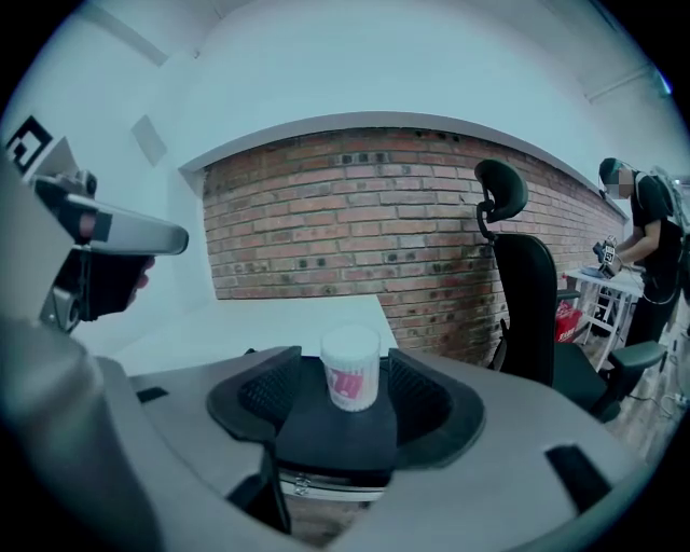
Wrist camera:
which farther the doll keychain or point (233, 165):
Not visible
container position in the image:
(350, 372)
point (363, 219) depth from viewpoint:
0.62m
